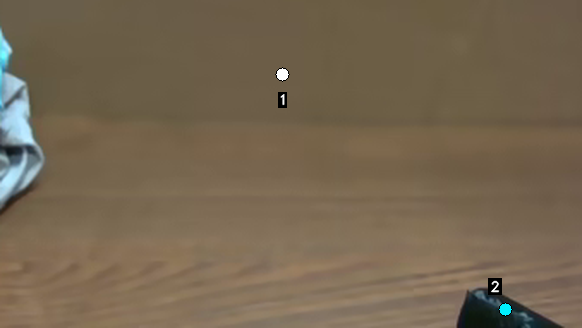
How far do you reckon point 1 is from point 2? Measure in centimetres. My estimate is 55.2 cm.
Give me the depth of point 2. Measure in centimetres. Point 2 sits about 9.2 cm away.
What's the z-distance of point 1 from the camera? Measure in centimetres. 62.9 cm.
